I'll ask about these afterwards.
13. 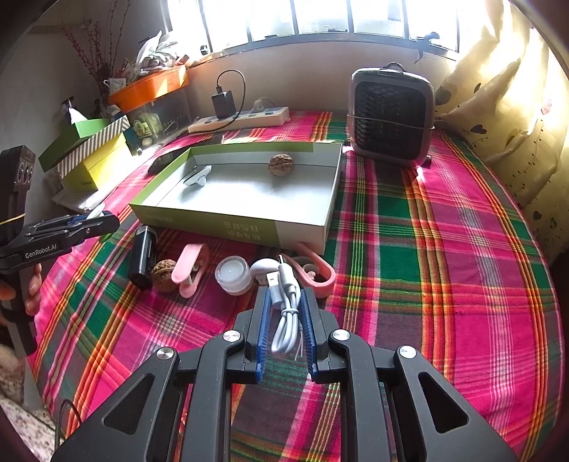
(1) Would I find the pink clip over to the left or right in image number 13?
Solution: Left.
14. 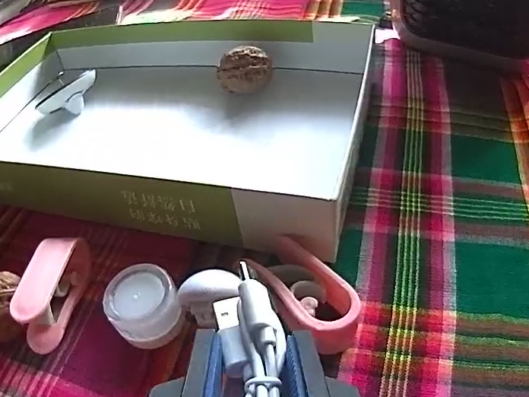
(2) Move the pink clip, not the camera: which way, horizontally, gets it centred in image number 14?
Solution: Right.
